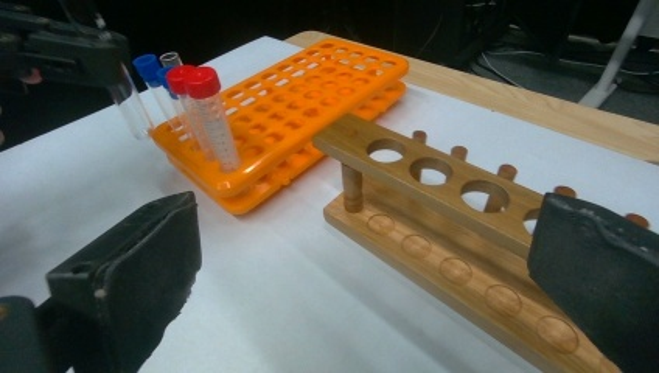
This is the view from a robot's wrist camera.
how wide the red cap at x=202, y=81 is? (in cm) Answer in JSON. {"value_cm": 1.8}
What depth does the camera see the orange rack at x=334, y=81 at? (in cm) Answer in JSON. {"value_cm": 33.9}
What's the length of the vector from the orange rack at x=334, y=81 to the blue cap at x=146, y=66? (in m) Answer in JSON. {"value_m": 0.169}
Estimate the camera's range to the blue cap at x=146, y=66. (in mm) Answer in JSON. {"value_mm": 241}
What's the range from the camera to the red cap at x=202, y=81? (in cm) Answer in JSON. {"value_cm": 20.0}
